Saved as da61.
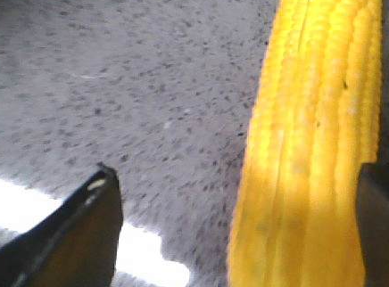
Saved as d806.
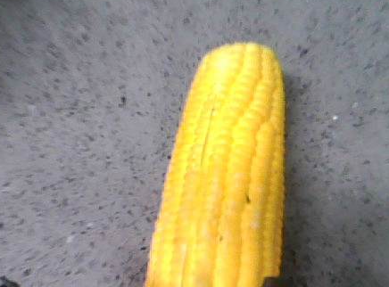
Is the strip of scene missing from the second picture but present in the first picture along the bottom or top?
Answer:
bottom
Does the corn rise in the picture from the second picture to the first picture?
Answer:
yes
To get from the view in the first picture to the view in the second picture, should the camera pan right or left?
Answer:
right
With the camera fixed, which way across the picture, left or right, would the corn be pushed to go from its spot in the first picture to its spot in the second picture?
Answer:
left
